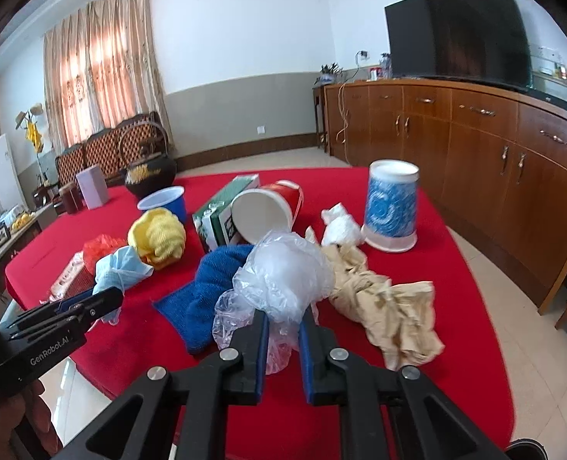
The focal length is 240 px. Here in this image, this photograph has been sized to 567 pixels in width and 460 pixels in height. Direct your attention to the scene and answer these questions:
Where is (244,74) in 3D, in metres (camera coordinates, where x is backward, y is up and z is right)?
(-2.244, 1.788, -0.437)

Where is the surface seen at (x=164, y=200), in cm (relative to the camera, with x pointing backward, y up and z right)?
(-38.2, 5.5, -21.2)

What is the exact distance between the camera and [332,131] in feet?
7.184

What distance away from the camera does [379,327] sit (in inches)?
5.02

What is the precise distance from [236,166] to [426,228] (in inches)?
92.36

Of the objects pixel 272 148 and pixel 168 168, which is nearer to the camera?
pixel 168 168

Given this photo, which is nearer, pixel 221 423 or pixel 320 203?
pixel 221 423

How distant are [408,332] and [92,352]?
0.276 meters

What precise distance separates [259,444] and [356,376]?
95mm

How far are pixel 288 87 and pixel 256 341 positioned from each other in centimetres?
289.8

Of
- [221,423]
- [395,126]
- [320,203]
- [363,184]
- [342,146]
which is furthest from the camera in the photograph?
[342,146]

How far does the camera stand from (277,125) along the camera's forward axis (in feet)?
8.615

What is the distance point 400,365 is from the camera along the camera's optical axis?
0.381ft

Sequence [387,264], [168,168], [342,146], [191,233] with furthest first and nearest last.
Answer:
[342,146], [168,168], [191,233], [387,264]

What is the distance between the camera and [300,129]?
8.868ft

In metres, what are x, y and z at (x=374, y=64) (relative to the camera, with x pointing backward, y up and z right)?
(-1.708, 1.577, 0.852)

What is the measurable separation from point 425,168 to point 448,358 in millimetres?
1305

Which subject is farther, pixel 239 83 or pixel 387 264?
pixel 239 83

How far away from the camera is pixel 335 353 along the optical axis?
2.93 inches

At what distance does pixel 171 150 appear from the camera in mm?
2480

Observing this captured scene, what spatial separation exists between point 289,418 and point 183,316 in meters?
0.131

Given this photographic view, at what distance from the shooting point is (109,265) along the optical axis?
0.567ft

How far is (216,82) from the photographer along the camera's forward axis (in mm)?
2222
